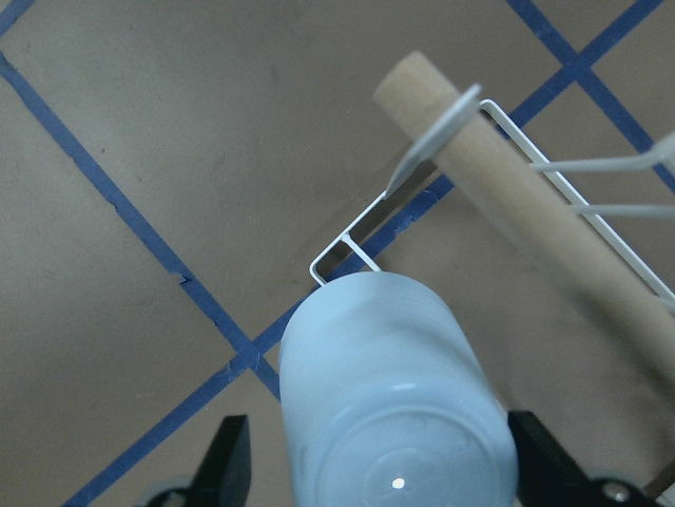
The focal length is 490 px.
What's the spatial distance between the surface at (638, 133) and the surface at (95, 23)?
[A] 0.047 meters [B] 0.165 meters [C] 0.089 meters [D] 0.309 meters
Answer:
[D] 0.309 meters
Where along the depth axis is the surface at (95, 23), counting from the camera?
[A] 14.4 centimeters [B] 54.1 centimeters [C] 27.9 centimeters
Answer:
[C] 27.9 centimeters
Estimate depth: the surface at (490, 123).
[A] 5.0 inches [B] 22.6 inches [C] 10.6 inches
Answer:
[C] 10.6 inches
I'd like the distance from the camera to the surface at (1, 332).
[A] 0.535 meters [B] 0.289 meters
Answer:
[B] 0.289 meters
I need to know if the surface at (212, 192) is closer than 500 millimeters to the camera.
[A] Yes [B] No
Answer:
[A] Yes
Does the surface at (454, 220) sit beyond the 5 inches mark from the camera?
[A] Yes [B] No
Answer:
[A] Yes
